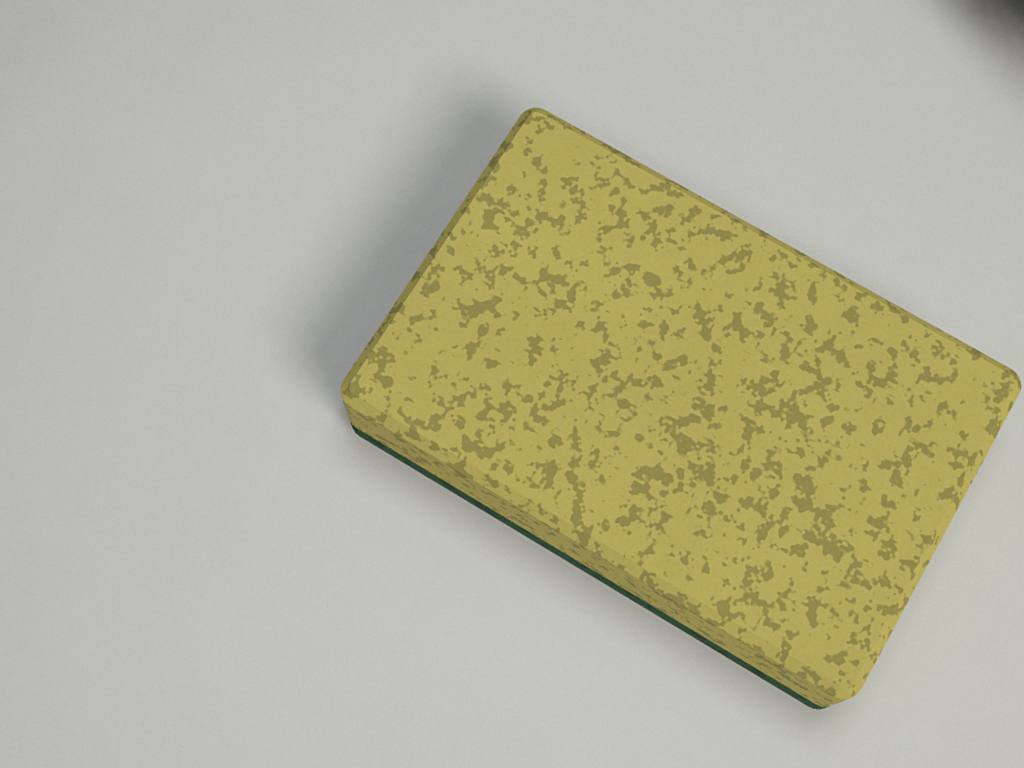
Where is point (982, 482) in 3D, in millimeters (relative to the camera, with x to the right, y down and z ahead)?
(98, 21, 321)

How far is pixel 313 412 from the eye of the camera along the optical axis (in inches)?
12.76

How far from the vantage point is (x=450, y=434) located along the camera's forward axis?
0.967 ft

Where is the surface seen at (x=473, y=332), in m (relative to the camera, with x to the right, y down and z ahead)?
(-0.008, -0.010, 0.301)

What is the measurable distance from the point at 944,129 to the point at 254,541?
17.7cm

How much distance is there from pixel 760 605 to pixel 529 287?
0.076 metres

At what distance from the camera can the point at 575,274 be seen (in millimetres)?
304

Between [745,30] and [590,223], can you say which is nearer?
[590,223]

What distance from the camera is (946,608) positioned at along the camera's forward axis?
314mm

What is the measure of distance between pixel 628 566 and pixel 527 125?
0.303ft

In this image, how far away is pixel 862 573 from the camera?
288mm

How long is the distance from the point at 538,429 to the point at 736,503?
1.58 inches

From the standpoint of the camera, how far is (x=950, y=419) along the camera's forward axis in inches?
11.68

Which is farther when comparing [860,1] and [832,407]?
[860,1]

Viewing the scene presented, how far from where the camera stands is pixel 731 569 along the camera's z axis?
0.288 metres

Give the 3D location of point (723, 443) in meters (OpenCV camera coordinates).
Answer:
(0.041, 0.011, 0.295)

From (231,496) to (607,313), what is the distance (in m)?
0.087

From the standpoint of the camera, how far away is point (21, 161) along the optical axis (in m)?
0.340

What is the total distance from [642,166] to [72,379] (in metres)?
0.128

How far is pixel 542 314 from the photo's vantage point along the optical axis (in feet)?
0.991
